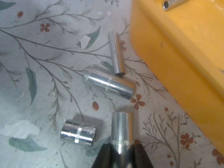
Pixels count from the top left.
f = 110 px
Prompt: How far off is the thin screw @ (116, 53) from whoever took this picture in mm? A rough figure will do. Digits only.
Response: 120

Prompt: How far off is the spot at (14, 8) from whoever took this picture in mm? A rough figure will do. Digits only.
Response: 147

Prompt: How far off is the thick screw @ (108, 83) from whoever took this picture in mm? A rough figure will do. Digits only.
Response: 105

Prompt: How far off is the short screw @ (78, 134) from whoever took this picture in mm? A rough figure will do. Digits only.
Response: 92

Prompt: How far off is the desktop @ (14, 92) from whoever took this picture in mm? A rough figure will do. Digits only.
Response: 118

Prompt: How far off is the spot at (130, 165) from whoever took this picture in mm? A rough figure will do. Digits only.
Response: 85

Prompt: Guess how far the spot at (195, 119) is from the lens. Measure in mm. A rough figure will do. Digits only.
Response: 102

